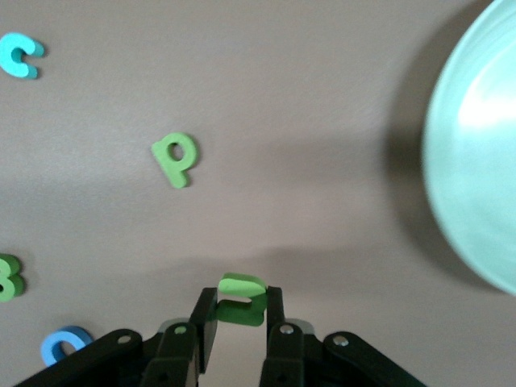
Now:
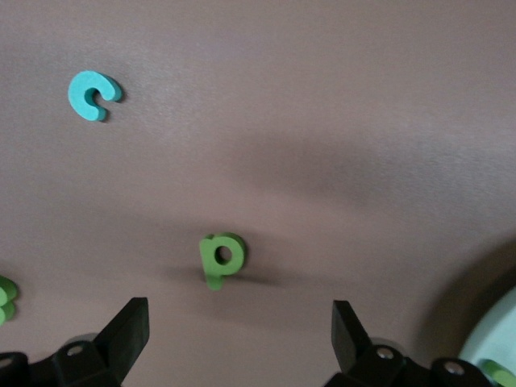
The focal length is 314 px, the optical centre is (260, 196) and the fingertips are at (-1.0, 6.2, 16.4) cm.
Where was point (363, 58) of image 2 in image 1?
out of view
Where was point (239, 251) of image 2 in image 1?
[189, 143]
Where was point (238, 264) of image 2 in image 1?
[192, 156]
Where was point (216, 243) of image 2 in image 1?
[166, 141]
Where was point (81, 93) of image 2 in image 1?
[6, 53]
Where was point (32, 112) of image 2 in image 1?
out of view
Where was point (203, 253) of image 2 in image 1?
[158, 156]
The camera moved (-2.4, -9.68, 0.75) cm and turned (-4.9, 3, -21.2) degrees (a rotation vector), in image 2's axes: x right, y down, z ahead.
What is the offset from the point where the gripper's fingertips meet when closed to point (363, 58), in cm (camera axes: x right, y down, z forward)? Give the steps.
In image 1: out of view, so can't triangulate
Estimated depth ~ 16.3 cm
Right of the camera = (x - centre x) * depth / focal length = (363 - 260) * 16.3 / 314 = 5.3 cm
Down from the camera = (y - centre y) * depth / focal length = (58 - 196) * 16.3 / 314 = -7.2 cm
From the fingertips = (right, down, depth) - fingertips = (5.3, -7.2, 16.3) - (-1.0, 6.2, 16.4) = (6.3, -13.4, -0.1) cm
Between the fingers? no
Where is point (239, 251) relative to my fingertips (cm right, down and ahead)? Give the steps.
In image 1: (189, 143)
Lens distortion: small
Without the rotation = (189, 143) rotated by (4.9, -3, 21.2) degrees = (200, 89)
Parallax in y = 89 - 251 = -162 px
Pixels from centre = 89 - 196 = -107 px
Depth = (focal length * move down - pixels from centre * move ahead) / parallax = (314 * (-9.68) - (-107) * 0.75) / (-162) = (-3039.52 - (-80.25)) / (-162) = -2959.27 / (-162) = 18.3 cm
Right of the camera = (x - centre x) * depth / focal length = (239 - 260) * 18.3 / 314 = -1.2 cm
Down from the camera = (y - centre y) * depth / focal length = (251 - 196) * 18.3 / 314 = 3.2 cm
From the fingertips = (right, down, depth) - fingertips = (-1.2, 3.2, 18.3) - (-1.0, 6.2, 16.4) = (-0.2, -3.0, 1.9) cm
Between the fingers? no
